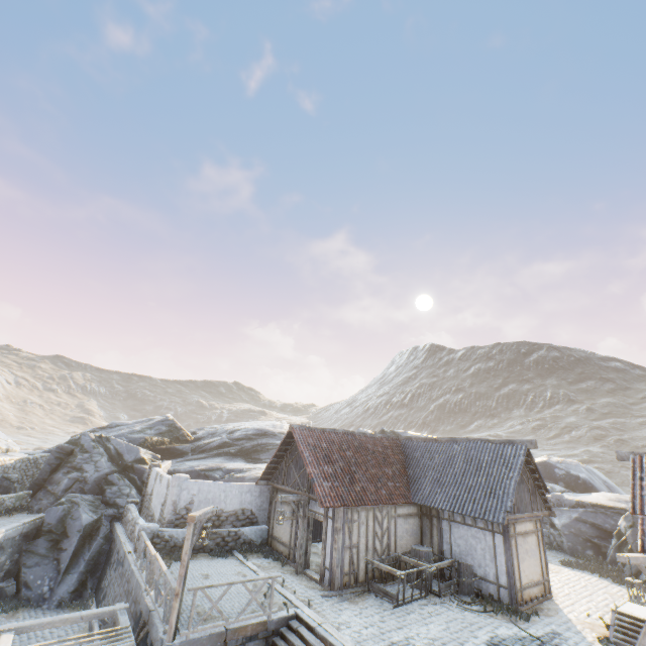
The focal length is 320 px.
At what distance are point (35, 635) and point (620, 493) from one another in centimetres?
4490

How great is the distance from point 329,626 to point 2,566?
1746 cm

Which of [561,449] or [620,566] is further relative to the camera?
[561,449]

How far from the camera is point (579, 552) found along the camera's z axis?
19.6 metres

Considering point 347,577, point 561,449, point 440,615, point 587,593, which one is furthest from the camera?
point 561,449

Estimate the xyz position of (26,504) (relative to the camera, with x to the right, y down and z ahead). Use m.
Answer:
(-19.19, 11.74, 20.92)

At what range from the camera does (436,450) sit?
17.3 metres

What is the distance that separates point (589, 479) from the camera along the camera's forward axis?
2873 cm

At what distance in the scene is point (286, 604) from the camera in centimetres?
1065

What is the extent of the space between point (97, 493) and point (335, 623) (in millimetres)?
17967

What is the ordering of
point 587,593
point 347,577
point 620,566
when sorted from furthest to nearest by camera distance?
1. point 620,566
2. point 587,593
3. point 347,577

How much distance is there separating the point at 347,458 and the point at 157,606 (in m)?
8.93

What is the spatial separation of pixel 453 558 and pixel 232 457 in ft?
68.0

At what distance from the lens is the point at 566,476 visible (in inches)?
1174

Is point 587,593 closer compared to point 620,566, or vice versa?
point 587,593

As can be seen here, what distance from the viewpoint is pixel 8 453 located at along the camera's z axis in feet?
78.2

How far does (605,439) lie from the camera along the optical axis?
5803 cm

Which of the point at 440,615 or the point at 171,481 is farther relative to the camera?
the point at 171,481

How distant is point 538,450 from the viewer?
5847 centimetres

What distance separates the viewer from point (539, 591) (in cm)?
1308

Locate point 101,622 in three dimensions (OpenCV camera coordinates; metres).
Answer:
(-6.96, 9.40, 10.14)

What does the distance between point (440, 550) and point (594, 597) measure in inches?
256

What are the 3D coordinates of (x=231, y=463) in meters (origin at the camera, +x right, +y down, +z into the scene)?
(-7.48, 11.53, 26.45)
